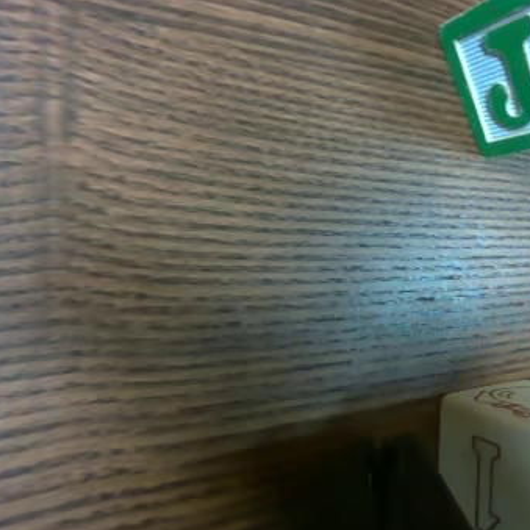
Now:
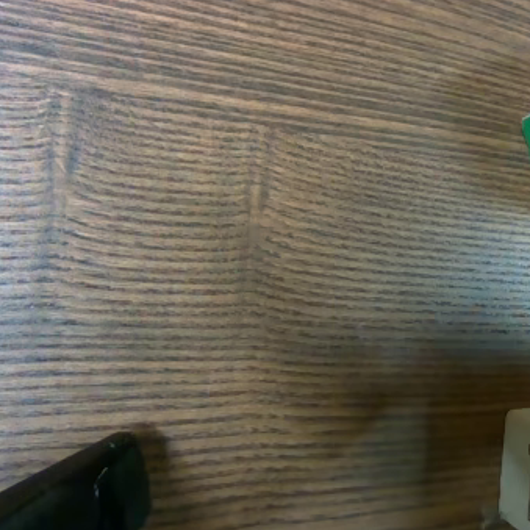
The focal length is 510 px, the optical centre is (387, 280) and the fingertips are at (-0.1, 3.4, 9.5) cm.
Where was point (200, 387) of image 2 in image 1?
out of view
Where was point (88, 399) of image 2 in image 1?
out of view
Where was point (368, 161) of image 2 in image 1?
[235, 71]
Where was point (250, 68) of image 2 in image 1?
out of view
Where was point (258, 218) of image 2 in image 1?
[62, 153]
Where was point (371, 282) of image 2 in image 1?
[253, 244]
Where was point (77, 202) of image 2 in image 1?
out of view
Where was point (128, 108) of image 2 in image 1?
out of view
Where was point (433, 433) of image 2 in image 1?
[352, 438]
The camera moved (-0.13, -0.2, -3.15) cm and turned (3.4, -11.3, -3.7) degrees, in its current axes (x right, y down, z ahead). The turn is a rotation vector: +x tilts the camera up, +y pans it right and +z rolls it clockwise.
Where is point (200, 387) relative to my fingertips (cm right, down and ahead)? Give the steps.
Same point in image 1: out of view, so can't triangulate
Estimated depth ~ 10.3 cm
Right of the camera = (x - centre x) * depth / focal length = (200 - 387) * 10.3 / 510 = -3.8 cm
Down from the camera = (y - centre y) * depth / focal length = (387 - 280) * 10.3 / 510 = 2.2 cm
Offset = (right, down, depth) - fingertips = (-3.8, 2.2, 10.3) - (-0.1, 3.4, 9.5) = (-3.7, -1.2, 0.8) cm
Would closing now pinch that exact spot? maybe
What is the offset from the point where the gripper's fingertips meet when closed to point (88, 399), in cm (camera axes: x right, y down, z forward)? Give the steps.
Same point in image 1: out of view, so can't triangulate
Estimated depth ~ 9.5 cm
Right of the camera = (x - centre x) * depth / focal length = (88 - 387) * 9.5 / 510 = -5.6 cm
Down from the camera = (y - centre y) * depth / focal length = (399 - 280) * 9.5 / 510 = 2.2 cm
Offset = (right, down, depth) - fingertips = (-5.6, 2.2, 9.5) - (-0.1, 3.4, 9.5) = (-5.5, -1.2, 0.0) cm
Would closing now pinch that exact spot? no
